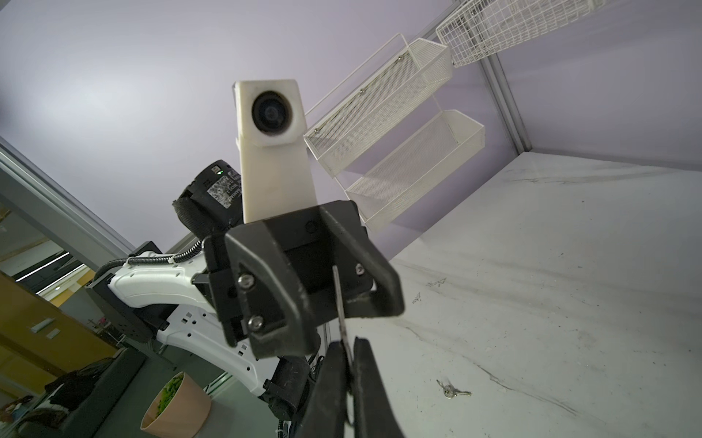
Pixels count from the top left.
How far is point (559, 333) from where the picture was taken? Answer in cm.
34.6 cm
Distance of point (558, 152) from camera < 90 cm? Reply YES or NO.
YES
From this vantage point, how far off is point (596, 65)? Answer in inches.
17.6 in
